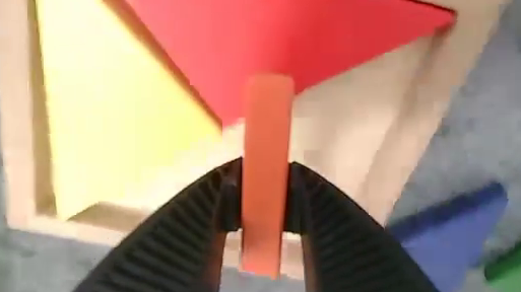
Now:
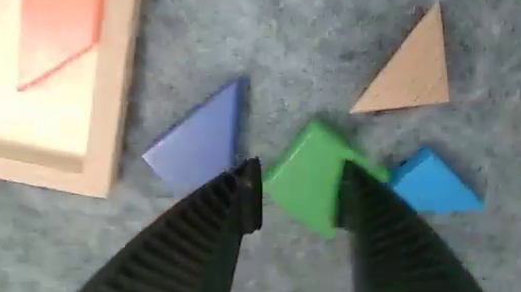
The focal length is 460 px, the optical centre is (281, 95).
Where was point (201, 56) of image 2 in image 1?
[463, 163]
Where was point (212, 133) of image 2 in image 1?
[461, 240]
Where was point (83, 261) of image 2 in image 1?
out of view
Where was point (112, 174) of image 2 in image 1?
hidden
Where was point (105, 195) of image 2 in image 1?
hidden
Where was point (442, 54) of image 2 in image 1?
out of view
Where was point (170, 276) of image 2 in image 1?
on the gripper
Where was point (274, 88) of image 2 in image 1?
out of view
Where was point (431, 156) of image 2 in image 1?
out of view
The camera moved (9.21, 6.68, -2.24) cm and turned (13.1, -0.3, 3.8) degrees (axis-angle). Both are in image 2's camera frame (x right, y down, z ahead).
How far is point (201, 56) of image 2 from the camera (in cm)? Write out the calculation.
Match in image 1: (463, 163)
Lens distortion: small
Corrected for the turn = (463, 163) rotated by (-13.1, 0.3, -3.8) degrees = (485, 263)
Shift in x = 485 - 201 = 284 px
Pixels from centre = 485 - 281 = 204 px
Depth = (focal length · move right - pixels from centre · move ahead) / shift = (460 · 9.21 - 204 · (-2.24)) / 284 = (4236.6 - (-456.96)) / 284 = 4693.56 / 284 = 16.5 cm
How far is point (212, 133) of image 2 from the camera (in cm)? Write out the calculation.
Match in image 1: (461, 240)
Lens distortion: small
Corrected for the turn = (461, 240) rotated by (-13.1, 0.3, -3.8) degrees = (497, 353)
Shift in x = 497 - 212 = 285 px
Pixels from centre = 497 - 281 = 216 px
Depth = (focal length · move right - pixels from centre · move ahead) / shift = (460 · 9.21 - 216 · (-2.24)) / 285 = (4236.6 - (-483.84)) / 285 = 4720.44 / 285 = 16.6 cm
